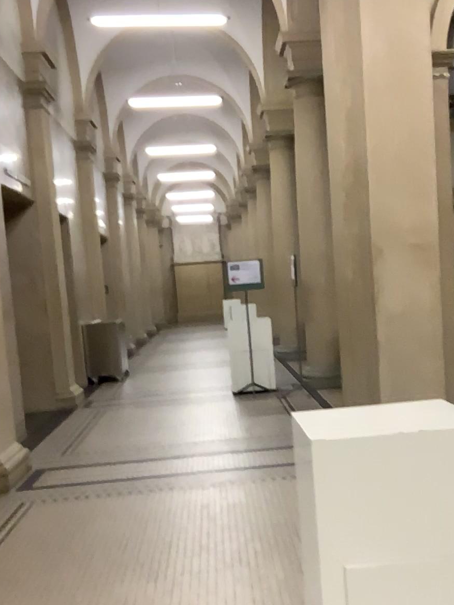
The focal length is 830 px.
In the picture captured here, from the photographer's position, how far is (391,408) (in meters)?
2.84

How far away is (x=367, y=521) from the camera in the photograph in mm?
2575

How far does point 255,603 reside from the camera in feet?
12.5

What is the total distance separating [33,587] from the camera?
425 centimetres

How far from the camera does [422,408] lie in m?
2.81

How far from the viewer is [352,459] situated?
258 centimetres
